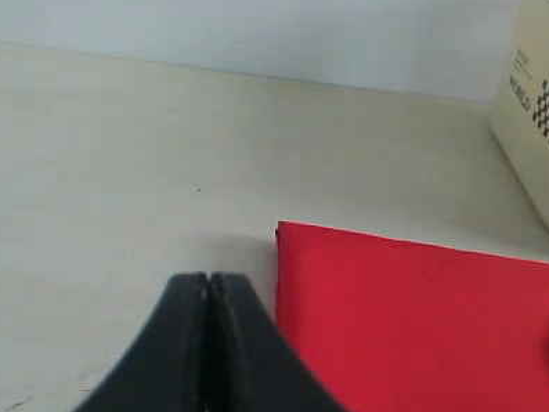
The extra depth of pixel column 289, row 173 over pixel column 455, row 332 is 0.109 meters.
How much farther pixel column 156, row 104 is than pixel column 73, row 187 from the camera: 0.098 meters.
Seen from the camera, pixel column 546, row 29 lies at a depth of 0.409 meters.
The distance from the camera to pixel column 463, row 289 is 0.357 meters.
From the viewpoint of this photo, pixel column 61, row 241 is 0.358 meters away.
